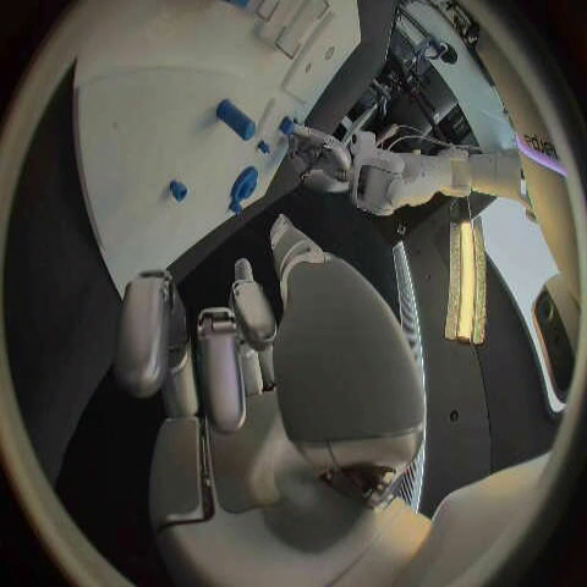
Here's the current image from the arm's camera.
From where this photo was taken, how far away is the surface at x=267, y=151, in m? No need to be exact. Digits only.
0.24
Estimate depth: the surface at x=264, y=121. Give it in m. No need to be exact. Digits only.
0.18
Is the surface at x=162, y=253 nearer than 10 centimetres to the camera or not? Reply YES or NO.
NO
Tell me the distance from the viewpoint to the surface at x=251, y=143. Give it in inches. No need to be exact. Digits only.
8
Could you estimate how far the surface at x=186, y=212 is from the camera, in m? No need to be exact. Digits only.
0.18
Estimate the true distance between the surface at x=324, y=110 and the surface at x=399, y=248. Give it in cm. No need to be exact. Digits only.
258
